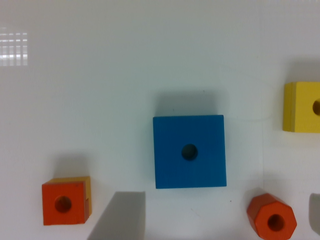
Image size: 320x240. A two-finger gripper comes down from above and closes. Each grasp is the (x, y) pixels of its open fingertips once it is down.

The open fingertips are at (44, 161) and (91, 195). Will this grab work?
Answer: No

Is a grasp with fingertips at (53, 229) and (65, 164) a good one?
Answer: Yes

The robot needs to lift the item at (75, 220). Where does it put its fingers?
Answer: [[40, 198], [100, 196]]

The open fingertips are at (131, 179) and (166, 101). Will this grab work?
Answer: No

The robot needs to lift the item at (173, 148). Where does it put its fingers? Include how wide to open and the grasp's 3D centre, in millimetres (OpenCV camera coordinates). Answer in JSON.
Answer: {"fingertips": [[144, 149], [231, 148]], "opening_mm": 90, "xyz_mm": [28, 31, 320]}

